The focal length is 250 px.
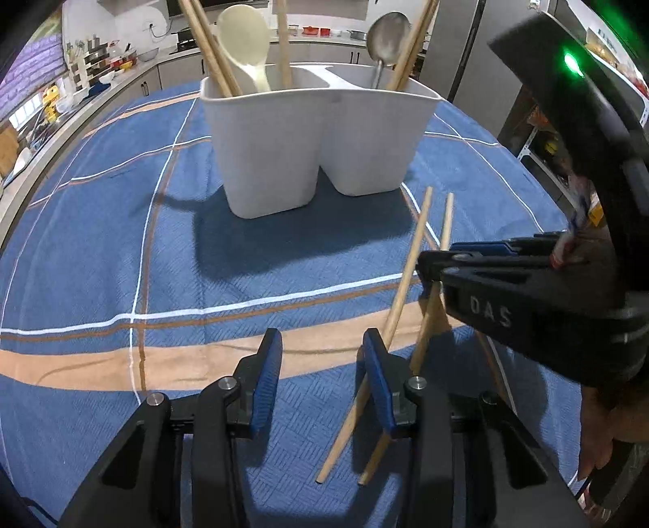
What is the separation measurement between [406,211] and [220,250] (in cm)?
14.5

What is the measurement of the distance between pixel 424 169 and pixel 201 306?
9.46 inches

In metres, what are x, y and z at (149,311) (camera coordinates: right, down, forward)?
(-0.107, 0.025, 0.125)

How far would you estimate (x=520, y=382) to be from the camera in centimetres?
12.2

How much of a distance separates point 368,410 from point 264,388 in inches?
2.47

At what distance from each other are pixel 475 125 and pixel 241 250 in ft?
1.633

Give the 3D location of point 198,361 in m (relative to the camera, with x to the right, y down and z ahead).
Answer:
(-0.067, 0.048, 0.116)

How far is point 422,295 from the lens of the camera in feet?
0.498

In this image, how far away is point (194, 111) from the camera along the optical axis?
0.275 m

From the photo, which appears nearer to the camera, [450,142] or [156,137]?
[156,137]

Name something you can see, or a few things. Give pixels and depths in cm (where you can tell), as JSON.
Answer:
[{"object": "blue striped tablecloth", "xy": [121, 243], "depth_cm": 14.7}, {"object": "pale spoon", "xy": [245, 44]}, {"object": "metal spoon", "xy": [385, 32]}, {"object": "white two-part holder", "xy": [316, 134], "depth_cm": 12.8}]

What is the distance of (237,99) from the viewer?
0.297 feet

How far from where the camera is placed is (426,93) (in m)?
0.138

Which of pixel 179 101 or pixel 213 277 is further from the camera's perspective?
pixel 179 101

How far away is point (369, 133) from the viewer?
0.139 metres

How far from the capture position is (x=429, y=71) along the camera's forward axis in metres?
1.288

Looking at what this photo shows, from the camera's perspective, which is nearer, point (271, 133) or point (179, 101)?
point (271, 133)

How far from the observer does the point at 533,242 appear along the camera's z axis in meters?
0.107
